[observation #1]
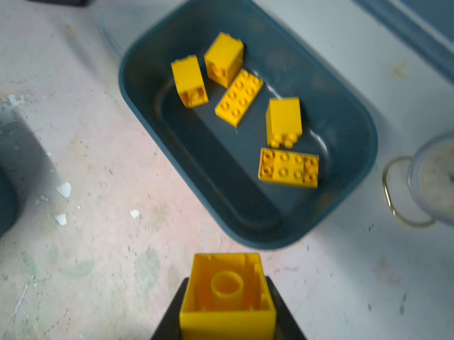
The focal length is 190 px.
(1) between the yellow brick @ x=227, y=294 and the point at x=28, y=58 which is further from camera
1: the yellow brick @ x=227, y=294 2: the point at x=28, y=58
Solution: 2
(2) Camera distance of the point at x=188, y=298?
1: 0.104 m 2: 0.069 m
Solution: 2
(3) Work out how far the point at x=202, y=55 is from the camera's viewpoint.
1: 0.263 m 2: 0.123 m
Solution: 1
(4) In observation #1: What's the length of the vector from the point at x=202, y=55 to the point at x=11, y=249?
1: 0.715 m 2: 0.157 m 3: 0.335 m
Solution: 3
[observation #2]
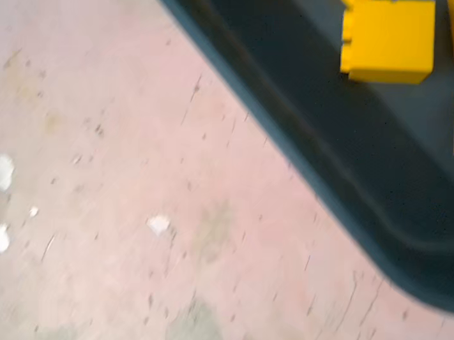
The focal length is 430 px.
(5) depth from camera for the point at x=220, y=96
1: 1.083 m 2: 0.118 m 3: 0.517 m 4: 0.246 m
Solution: 4
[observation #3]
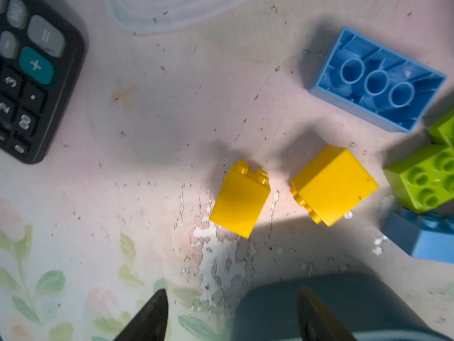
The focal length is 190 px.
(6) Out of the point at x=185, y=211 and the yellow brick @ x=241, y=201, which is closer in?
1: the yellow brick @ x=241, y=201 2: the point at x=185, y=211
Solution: 1
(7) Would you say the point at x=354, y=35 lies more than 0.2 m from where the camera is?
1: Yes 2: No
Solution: 2
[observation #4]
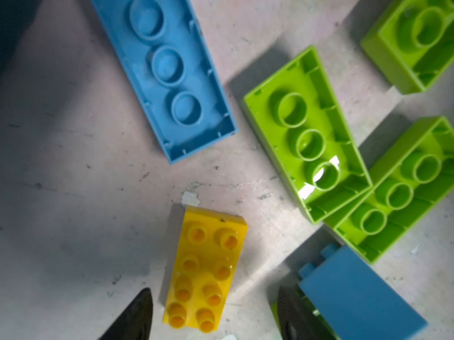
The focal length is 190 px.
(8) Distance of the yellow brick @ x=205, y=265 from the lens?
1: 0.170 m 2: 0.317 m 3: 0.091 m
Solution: 3
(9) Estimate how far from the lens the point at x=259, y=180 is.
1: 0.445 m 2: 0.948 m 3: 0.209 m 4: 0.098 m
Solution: 4
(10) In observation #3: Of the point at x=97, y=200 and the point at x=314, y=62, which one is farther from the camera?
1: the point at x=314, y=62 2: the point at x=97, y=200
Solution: 2
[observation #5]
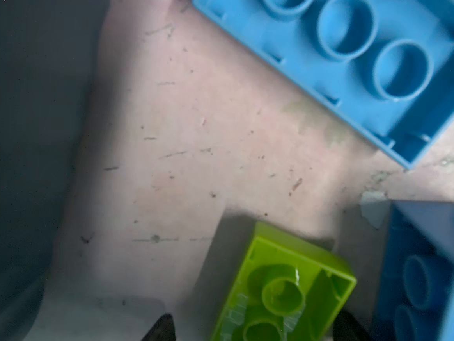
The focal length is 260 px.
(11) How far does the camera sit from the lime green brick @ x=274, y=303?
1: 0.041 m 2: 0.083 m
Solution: 2
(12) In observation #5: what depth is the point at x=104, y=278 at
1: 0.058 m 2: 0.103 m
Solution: 2
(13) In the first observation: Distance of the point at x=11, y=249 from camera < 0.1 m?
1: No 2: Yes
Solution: 1
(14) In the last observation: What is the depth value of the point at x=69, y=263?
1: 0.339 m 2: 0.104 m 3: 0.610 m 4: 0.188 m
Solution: 2
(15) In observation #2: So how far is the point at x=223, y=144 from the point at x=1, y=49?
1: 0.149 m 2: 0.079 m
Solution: 1
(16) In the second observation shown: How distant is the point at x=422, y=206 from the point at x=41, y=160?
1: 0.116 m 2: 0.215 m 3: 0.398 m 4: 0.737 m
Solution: 2
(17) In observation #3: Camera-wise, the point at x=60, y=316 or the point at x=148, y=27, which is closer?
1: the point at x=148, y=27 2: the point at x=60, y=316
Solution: 1
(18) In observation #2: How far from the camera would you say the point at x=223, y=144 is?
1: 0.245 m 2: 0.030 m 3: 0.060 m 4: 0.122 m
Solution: 1
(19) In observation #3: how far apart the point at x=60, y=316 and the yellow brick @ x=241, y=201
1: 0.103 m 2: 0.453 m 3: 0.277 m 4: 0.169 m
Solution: 3
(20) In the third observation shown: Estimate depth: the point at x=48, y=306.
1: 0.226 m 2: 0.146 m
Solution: 1
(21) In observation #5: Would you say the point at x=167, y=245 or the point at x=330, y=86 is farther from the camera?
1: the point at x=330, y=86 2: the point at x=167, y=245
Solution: 2
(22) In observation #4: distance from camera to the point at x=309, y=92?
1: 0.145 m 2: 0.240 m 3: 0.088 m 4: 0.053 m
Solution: 3
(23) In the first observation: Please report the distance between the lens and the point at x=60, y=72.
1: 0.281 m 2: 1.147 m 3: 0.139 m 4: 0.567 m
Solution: 1
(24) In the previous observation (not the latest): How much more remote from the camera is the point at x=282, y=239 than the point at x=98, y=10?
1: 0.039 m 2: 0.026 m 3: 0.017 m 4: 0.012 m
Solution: 1
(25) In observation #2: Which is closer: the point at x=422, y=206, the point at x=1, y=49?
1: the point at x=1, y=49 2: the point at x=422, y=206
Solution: 2
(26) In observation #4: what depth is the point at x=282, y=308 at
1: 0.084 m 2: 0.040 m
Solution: 1
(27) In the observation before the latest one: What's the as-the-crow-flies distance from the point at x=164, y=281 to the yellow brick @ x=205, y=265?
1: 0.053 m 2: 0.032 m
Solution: 2
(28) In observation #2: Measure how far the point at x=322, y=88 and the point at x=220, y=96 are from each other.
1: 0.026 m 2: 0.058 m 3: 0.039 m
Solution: 2
